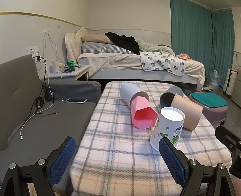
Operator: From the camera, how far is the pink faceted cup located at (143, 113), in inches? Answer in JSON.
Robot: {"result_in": 11.7}
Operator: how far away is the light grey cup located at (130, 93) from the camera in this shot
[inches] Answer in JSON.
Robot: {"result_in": 14.1}
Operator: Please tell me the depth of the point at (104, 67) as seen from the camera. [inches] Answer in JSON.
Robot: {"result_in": 60.2}
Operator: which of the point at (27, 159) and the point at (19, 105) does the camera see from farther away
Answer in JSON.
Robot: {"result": "point at (19, 105)"}
